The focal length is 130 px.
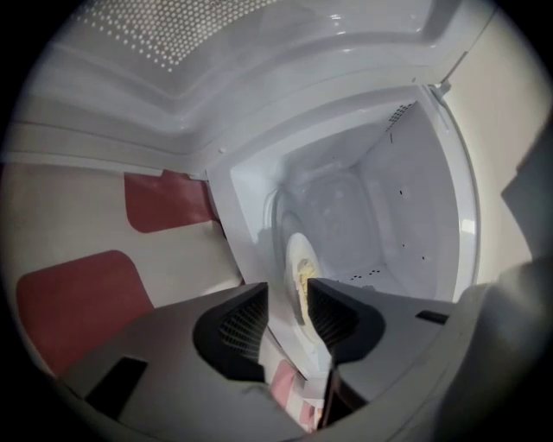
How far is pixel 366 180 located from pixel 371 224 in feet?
0.370

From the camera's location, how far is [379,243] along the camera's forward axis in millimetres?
291

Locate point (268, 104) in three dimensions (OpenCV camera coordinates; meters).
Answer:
(-0.008, -0.066, 0.060)

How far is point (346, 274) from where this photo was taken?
1.086ft

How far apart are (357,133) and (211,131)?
15.7 centimetres

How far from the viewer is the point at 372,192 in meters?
0.264

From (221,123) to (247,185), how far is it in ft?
0.191

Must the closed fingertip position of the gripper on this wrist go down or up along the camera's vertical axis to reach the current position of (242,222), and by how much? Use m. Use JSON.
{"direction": "up", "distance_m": 0.050}

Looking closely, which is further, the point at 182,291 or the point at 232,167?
the point at 232,167

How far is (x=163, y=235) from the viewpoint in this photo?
0.073m

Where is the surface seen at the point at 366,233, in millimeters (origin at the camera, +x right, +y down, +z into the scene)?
(218, 40, 304)

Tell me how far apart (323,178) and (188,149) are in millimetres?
299

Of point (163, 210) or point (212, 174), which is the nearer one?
point (163, 210)

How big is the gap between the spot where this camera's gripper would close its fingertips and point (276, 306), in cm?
3.6

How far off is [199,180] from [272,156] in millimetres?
75

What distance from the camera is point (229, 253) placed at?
122 millimetres

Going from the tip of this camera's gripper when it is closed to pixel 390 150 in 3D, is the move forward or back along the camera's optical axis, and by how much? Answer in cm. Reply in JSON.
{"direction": "forward", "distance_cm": 2.6}

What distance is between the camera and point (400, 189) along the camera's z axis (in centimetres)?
16.3

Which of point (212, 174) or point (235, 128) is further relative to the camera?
point (212, 174)

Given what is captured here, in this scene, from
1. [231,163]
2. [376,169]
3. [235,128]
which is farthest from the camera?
[376,169]

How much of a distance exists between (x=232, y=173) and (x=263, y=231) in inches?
2.28

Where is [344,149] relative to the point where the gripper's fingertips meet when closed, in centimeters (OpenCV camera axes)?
(9.7, -17.1, 8.6)

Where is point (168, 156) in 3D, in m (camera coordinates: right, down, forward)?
(-0.076, -0.041, 0.065)

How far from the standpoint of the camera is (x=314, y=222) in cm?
33.7

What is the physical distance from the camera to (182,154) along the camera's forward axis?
7.1cm

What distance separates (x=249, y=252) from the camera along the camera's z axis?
4.14 inches

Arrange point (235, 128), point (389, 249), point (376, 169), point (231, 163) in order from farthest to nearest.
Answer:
point (389, 249) → point (376, 169) → point (231, 163) → point (235, 128)
